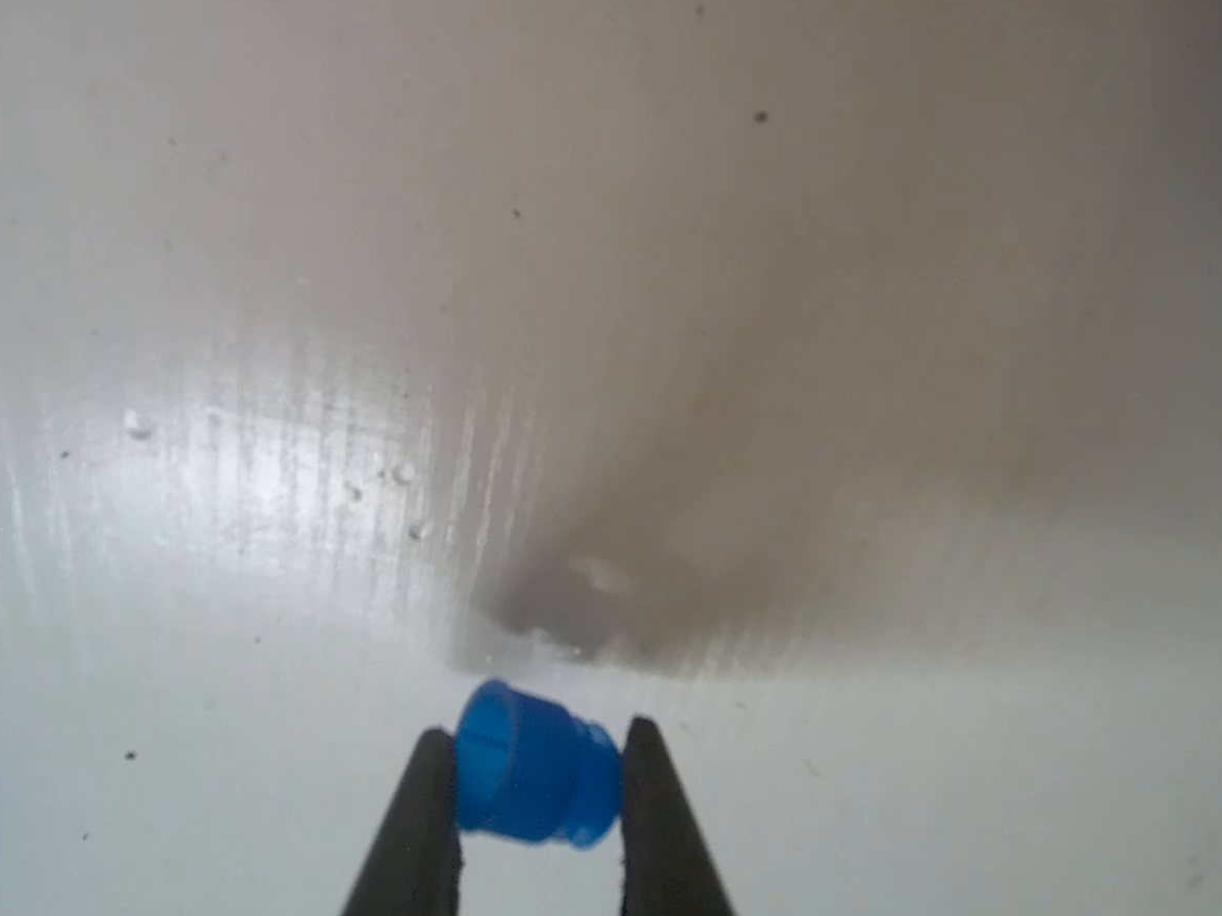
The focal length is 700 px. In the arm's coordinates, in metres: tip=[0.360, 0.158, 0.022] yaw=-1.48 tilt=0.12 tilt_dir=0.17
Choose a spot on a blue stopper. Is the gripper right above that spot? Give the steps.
Blue stopper: pixel (534, 759)
Going straight down, the gripper lands at: (522, 770)
Offset right in the picture ≈ 0.001 m
Offset up in the picture ≈ 0.009 m
Picture right, in the arm's axes = (cos(yaw), sin(yaw)) = (cos(-1.48), sin(-1.48)) = (0.091, -0.996)
Picture up, in the arm's axes = (-sin(yaw), cos(yaw)) = (0.996, 0.091)
Move = offset right × picture right + offset up × picture up = 0.001 × (0.091, -0.996) + 0.009 × (0.996, 0.091) = (0.009, 0.000) m
Goal = tip + move = (0.360, 0.158) + (0.009, 0.000) = (0.369, 0.158) m
Distance to move = √(0.009² + 0.000²) = 0.009 m
Lined up (within 0.02 m)? 0.009 < 0.02, so yes
